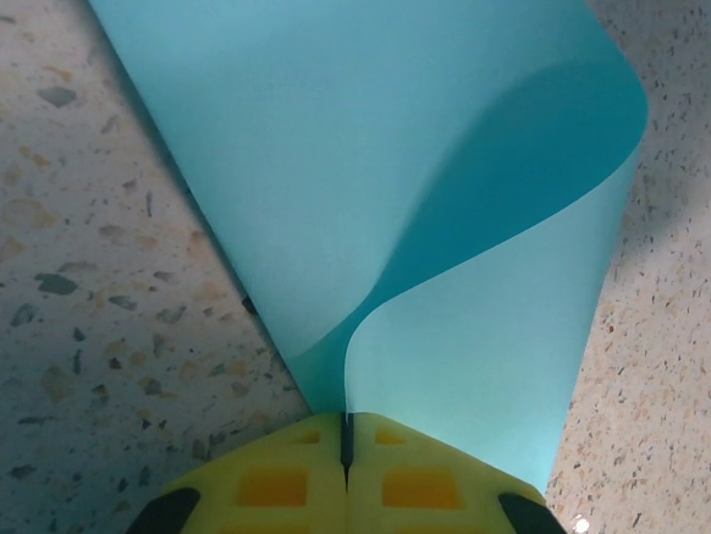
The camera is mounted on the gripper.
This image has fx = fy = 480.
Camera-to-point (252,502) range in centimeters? 7.0
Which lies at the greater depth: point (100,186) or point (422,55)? point (422,55)
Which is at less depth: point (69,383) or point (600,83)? point (69,383)
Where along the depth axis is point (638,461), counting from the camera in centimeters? 15.6
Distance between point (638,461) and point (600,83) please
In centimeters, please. 11.9
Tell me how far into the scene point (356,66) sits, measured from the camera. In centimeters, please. 8.7
